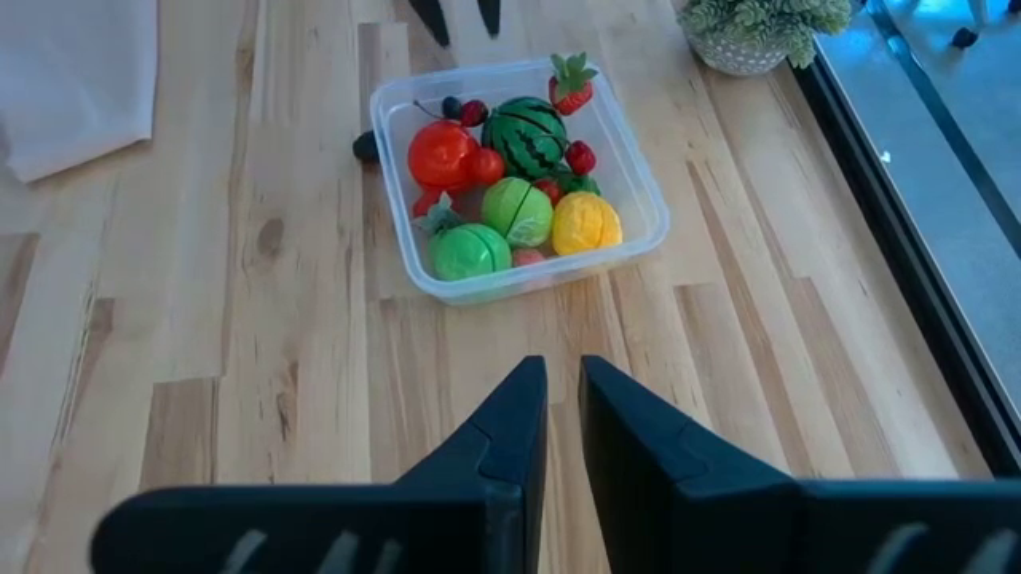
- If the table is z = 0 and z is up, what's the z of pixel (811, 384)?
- 0.0 centimeters
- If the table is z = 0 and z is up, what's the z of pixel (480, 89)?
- 6.4 centimeters
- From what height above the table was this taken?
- 35.2 centimeters
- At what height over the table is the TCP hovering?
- 24.7 centimeters
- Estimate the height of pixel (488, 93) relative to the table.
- 6.1 centimeters
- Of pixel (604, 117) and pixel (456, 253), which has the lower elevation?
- Pixel (456, 253)
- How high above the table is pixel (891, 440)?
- 0.0 centimeters
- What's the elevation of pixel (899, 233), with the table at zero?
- 1.5 centimeters
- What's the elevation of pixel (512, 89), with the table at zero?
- 6.2 centimeters
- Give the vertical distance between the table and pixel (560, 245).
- 3.1 centimeters
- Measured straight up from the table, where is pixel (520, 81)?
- 6.6 centimeters
